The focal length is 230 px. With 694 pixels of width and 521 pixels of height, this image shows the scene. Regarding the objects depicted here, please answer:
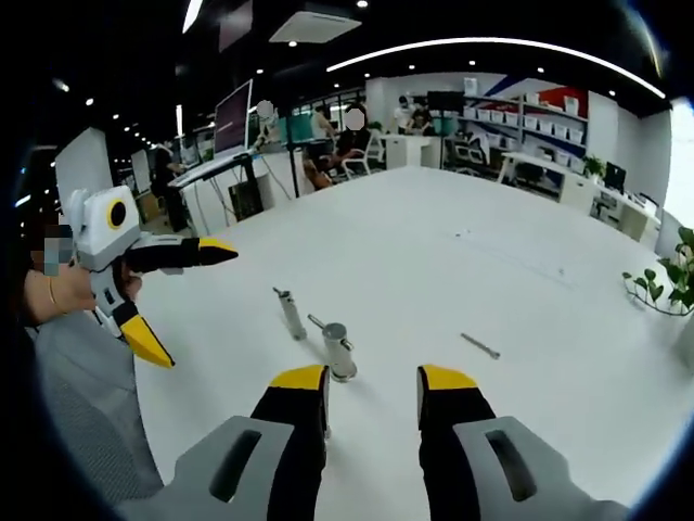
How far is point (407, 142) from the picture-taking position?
306.9cm

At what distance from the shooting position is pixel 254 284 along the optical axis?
1.071 ft

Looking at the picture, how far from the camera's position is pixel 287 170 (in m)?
1.97

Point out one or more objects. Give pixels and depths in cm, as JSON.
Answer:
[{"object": "loose cotter pin", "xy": [477, 345], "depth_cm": 21.7}]

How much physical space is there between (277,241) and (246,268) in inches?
3.80

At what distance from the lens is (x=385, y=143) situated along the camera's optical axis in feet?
11.07

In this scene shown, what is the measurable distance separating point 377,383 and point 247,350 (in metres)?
0.15

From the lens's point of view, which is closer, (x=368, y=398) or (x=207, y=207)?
(x=368, y=398)

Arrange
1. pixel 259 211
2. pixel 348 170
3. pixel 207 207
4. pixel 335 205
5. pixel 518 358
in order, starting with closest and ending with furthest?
pixel 518 358, pixel 335 205, pixel 259 211, pixel 207 207, pixel 348 170

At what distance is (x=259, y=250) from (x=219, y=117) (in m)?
0.70

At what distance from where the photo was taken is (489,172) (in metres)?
3.90

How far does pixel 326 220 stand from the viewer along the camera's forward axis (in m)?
0.51

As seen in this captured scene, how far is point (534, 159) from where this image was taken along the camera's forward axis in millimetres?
2412

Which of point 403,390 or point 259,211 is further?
point 259,211

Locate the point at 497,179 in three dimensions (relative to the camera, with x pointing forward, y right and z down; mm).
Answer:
(3709, 2636, -1658)

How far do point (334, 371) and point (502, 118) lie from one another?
18.455 ft

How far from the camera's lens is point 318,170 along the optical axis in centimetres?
223.7

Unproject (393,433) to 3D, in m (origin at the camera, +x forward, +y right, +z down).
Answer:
(0.152, 0.026, 0.140)
